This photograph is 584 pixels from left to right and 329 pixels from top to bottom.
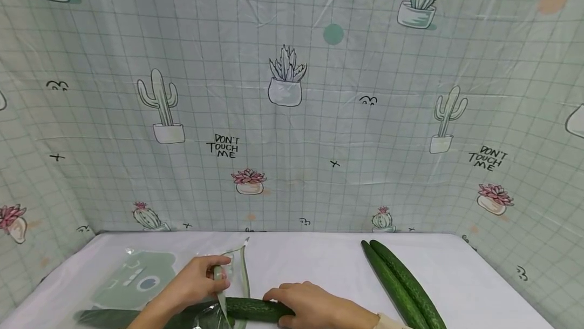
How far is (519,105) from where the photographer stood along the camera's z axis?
546 mm

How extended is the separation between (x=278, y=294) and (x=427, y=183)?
18.22 inches

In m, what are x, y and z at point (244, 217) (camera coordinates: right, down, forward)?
(-0.127, 0.155, 0.693)

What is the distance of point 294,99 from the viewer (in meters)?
0.547

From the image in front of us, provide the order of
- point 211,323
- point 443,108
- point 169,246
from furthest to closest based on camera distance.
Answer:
point 169,246
point 443,108
point 211,323

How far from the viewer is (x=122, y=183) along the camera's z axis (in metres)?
0.601

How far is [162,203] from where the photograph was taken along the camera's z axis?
0.644 metres

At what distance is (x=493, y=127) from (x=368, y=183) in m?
0.299

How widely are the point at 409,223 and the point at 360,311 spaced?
40.7 centimetres

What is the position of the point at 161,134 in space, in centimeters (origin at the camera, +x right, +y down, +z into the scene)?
(-27.4, -7.0, 55.1)

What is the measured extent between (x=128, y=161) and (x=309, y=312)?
49.6 cm

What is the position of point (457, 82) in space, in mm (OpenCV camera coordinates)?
(344, -188, 553)

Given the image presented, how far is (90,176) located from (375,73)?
662 millimetres

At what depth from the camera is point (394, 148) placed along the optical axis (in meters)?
0.611

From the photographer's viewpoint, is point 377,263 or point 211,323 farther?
point 377,263

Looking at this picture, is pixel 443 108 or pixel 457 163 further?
pixel 457 163

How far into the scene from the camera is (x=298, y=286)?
45.8 centimetres

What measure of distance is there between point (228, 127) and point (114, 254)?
421mm

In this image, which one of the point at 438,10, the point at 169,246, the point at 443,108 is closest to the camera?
the point at 438,10

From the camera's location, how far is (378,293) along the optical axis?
55.6 cm

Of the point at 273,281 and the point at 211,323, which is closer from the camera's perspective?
the point at 211,323

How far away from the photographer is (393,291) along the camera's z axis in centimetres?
53.8

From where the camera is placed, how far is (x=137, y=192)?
0.616 metres
